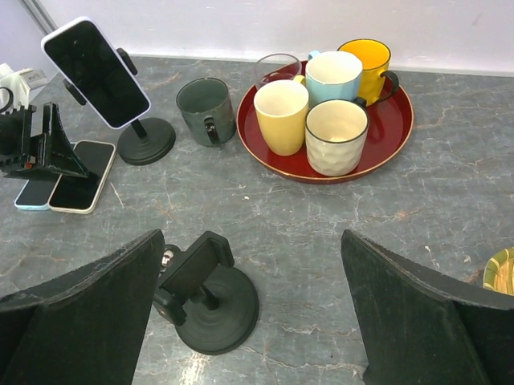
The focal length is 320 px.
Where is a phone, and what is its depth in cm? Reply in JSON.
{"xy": [77, 47], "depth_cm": 39.5}
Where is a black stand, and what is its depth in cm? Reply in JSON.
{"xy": [145, 142], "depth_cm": 58.0}
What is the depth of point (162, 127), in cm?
60.0
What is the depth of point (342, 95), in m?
0.466
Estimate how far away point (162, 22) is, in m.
0.726
